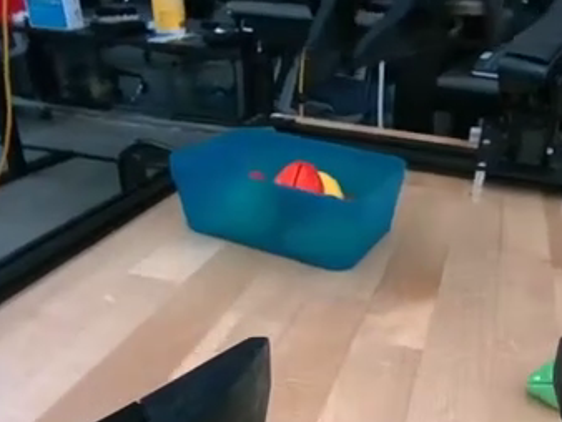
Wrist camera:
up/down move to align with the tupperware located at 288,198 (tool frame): Down 0.035 m
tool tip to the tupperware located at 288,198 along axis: 0.320 m
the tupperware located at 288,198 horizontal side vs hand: Left
